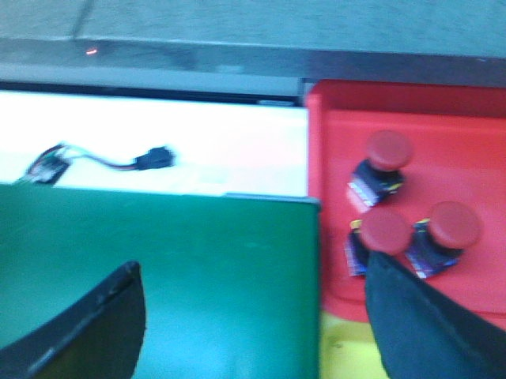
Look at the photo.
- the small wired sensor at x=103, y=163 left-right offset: 16 cm left
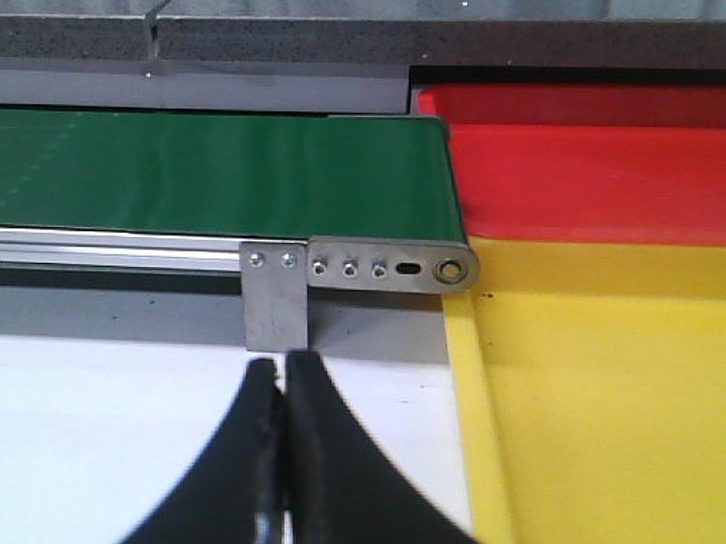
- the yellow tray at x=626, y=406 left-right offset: 16 cm right
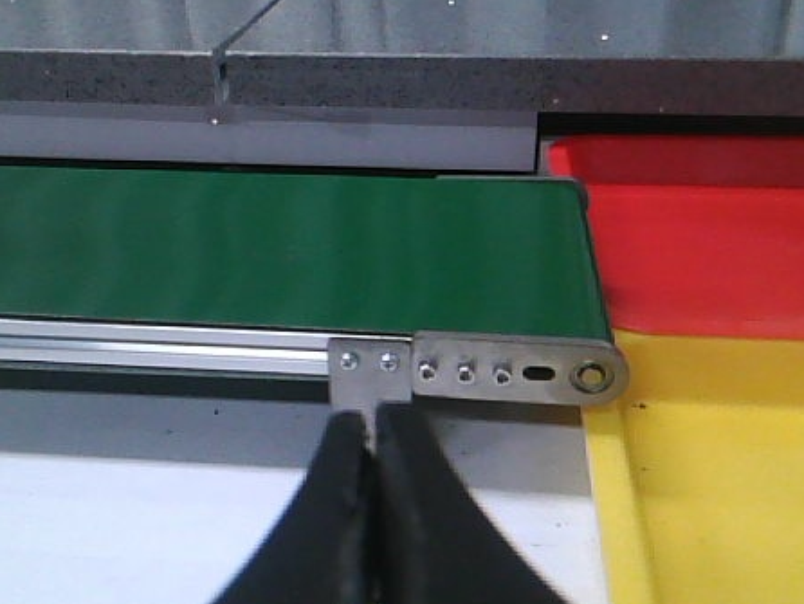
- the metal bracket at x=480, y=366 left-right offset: 4 cm right
